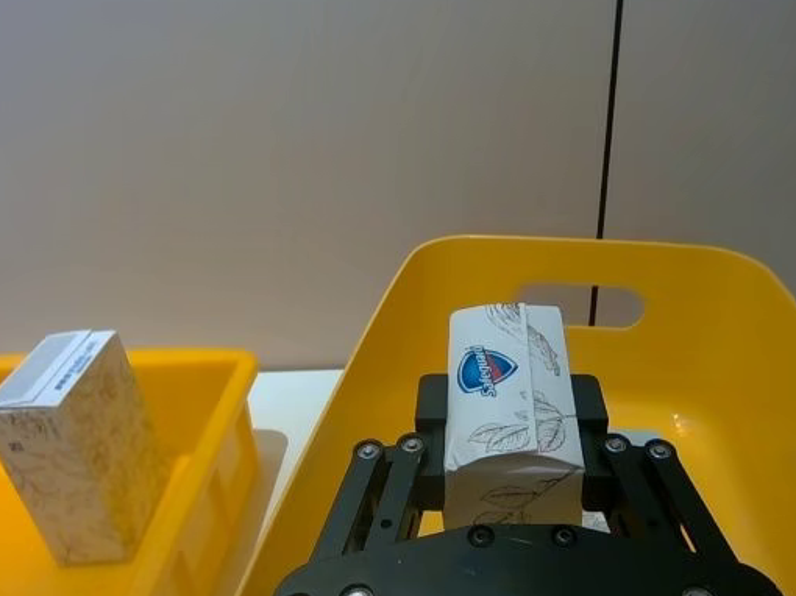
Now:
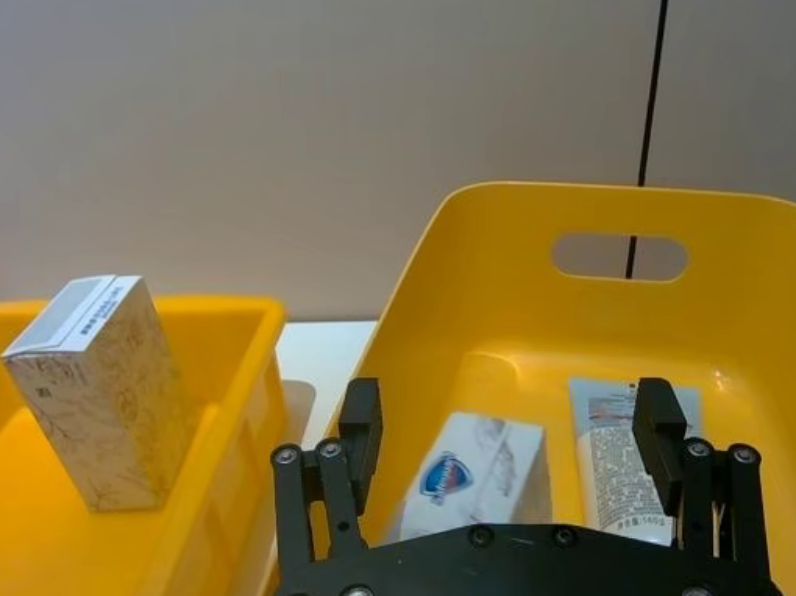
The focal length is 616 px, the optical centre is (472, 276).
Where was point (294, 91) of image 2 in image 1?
[268, 151]
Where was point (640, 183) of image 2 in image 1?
[599, 234]
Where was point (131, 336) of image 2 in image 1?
[105, 389]
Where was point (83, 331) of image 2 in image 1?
[57, 386]
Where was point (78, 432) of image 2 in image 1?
[50, 486]
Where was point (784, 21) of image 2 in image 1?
[723, 85]
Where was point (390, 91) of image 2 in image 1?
[360, 151]
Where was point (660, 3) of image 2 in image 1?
[610, 70]
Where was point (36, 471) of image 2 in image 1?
[4, 527]
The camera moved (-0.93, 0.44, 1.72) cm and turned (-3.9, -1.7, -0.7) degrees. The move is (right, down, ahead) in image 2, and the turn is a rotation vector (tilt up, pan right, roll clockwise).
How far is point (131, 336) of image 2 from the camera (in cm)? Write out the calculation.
Match in image 1: (105, 389)
Lens distortion: small
Corrected for the turn = (105, 389) rotated by (3.9, 1.7, 0.7) degrees = (132, 340)
Parallax in y = 340 - 336 = 4 px, too small to triangulate
Depth by eye ≈ 28.0 cm
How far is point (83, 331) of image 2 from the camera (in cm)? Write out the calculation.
Match in image 1: (57, 386)
Lens distortion: small
Corrected for the turn = (57, 386) rotated by (3.9, 1.7, 0.7) degrees = (86, 337)
Parallax in y = 337 - 331 = 6 px, too small to triangulate
Depth by eye ≈ 25.6 cm
